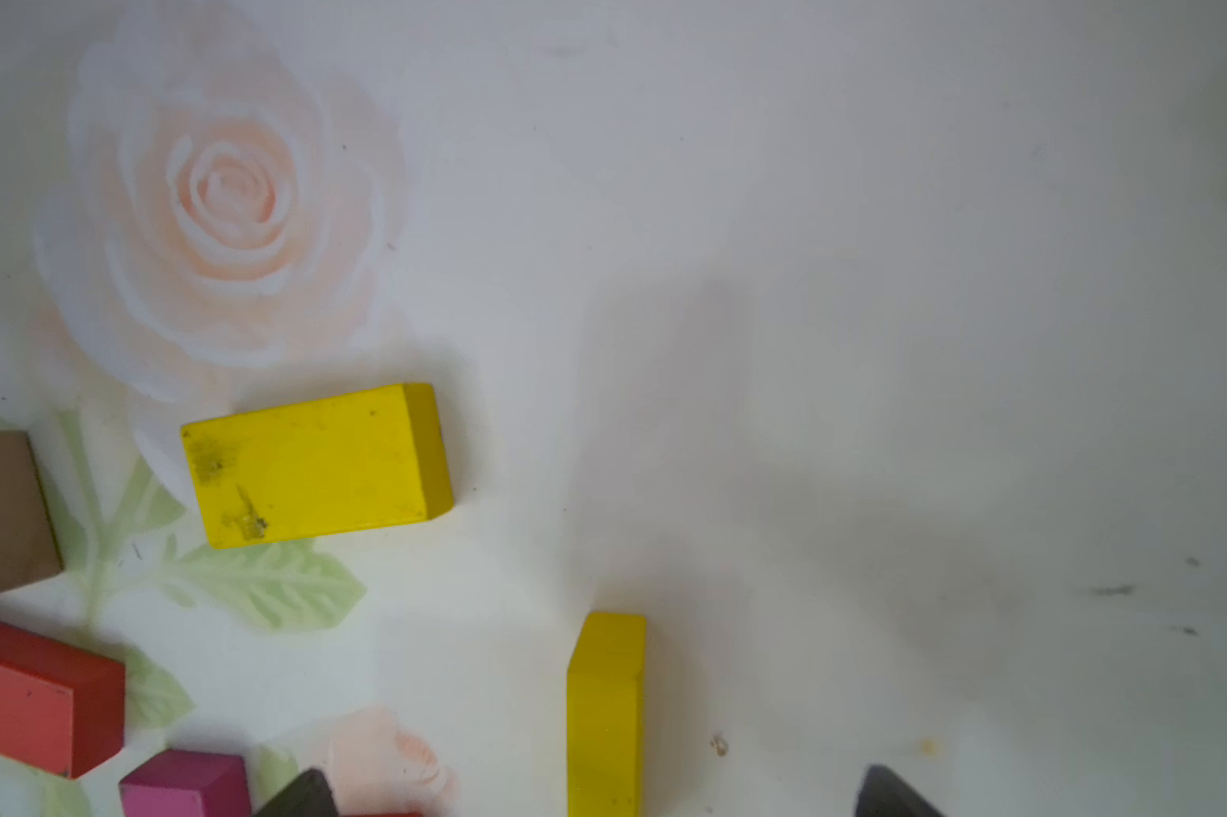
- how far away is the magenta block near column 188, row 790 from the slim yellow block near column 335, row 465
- It's about 10.4 centimeters.
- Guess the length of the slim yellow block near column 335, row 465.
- around 6.4 centimeters
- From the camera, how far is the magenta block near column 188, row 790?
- 15.1 centimeters from the camera.
